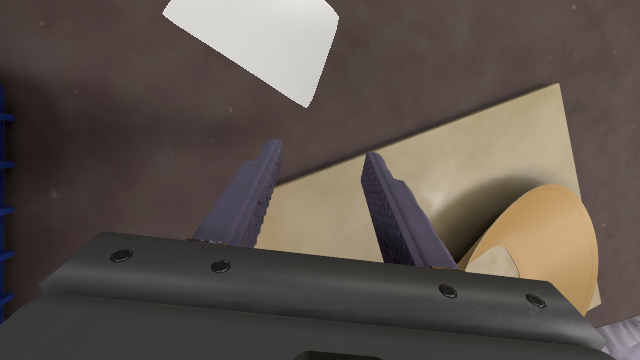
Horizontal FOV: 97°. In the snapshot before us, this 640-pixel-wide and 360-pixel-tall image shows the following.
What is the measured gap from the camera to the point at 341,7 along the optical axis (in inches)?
11.46

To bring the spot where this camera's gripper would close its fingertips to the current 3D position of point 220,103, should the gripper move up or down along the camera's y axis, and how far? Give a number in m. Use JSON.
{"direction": "up", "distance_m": 0.061}

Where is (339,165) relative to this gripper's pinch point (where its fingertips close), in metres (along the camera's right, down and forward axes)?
(0.018, -0.001, 0.087)

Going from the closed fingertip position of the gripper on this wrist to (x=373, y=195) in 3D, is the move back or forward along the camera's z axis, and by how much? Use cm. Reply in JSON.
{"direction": "back", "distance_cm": 4.1}

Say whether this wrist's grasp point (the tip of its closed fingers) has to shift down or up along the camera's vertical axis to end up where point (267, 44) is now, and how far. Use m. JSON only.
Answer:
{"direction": "up", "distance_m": 0.121}

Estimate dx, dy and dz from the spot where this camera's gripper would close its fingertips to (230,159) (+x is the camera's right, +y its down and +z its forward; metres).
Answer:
(-0.092, -0.007, 0.076)

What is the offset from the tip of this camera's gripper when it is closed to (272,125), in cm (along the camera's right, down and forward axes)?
(-5.1, -4.2, 8.1)

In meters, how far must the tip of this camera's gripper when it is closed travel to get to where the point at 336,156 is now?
0.100

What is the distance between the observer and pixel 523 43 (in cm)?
33.7

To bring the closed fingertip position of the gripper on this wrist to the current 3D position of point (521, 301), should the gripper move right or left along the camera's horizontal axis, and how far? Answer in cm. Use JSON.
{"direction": "right", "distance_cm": 5.1}

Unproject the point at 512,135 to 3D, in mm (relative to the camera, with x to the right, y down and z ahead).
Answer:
(227, -52, 333)

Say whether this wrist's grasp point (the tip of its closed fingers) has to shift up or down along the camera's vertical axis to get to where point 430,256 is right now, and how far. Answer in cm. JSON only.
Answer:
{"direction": "down", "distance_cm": 4.1}

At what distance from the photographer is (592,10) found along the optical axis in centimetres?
35.2

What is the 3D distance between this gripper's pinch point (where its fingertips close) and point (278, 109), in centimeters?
10.9

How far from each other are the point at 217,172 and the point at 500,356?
268 mm

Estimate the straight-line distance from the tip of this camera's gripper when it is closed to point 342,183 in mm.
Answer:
94

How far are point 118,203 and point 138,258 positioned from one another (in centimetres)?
24.7

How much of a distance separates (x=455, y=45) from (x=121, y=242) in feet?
1.190

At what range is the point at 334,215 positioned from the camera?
299 millimetres

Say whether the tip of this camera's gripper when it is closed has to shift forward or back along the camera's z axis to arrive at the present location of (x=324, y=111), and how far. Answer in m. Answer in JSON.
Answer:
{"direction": "forward", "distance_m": 0.090}
